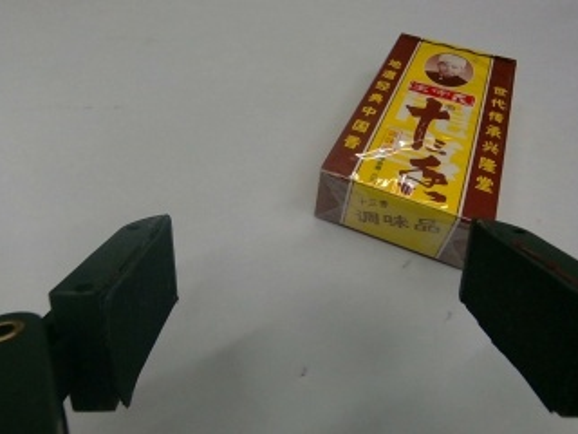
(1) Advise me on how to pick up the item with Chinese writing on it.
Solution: Grip its sides gently, without crushing it
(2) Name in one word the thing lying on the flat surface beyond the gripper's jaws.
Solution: Box
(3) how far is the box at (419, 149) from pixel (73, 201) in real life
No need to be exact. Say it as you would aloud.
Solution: fourteen centimetres
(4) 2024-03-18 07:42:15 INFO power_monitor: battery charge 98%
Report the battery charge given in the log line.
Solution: 98%
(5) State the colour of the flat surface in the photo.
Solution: The surface is a pale greyish white.
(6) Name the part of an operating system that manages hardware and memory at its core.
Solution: The kernel
